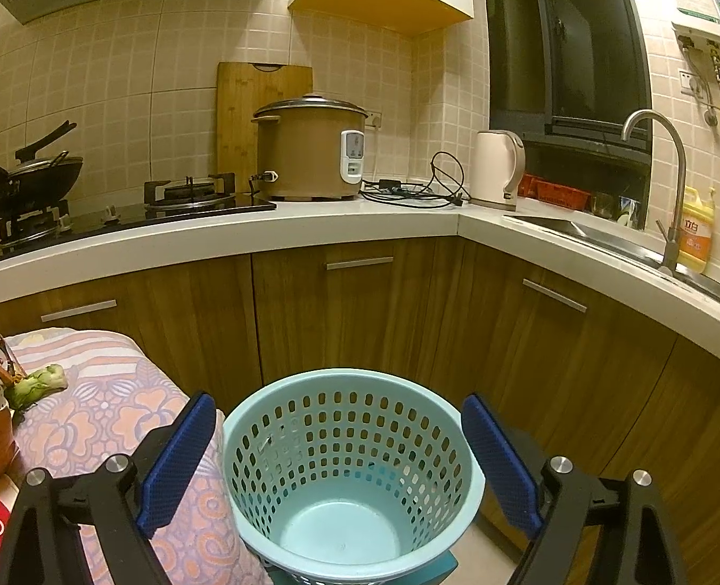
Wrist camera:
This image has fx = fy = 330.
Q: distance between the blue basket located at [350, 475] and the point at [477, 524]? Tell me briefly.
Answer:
0.615 meters or so.
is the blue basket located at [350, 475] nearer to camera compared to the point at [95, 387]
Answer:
no
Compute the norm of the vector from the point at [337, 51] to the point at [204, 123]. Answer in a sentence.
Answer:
They're about 0.537 meters apart.
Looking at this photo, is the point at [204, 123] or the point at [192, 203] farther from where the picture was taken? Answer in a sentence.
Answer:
The point at [204, 123], it's more distant.
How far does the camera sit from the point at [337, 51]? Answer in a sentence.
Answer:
The depth is 0.939 meters.
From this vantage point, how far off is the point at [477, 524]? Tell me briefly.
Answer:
About 0.743 meters from the camera.
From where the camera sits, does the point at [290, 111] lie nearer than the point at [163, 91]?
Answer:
yes
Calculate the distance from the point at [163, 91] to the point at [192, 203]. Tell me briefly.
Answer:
Straight line: 0.497 meters.
